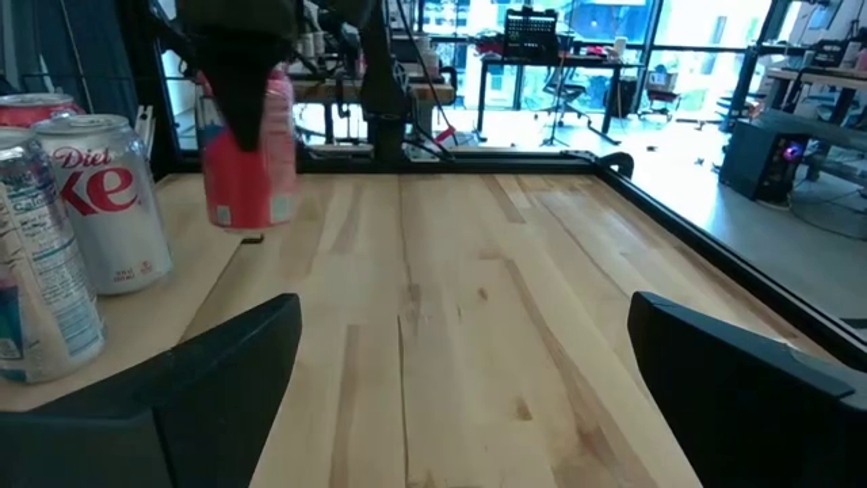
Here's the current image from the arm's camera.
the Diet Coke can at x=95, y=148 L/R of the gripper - left
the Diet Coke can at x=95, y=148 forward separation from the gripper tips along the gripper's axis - 0.199 meters
